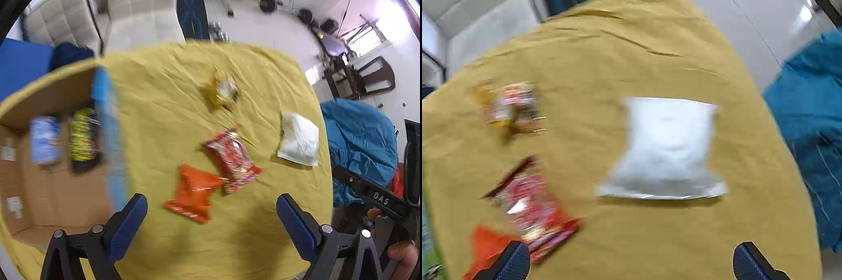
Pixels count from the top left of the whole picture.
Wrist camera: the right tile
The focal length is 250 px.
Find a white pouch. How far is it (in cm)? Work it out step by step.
Position in the image: (667, 149)
Edges: (661, 199), (664, 98)
Size in the image = √((664 - 661)² + (199 - 98)²) = 101 px
Physical size ≈ 10.4 cm
Distance from the camera = focal length · physical size / size in the image = 250 · 10.4 / 101 = 25.7 cm
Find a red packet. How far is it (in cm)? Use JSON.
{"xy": [535, 214], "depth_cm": 26.5}
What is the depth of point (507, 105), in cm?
27.2
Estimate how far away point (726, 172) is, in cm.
26.7
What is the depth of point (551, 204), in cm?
26.8
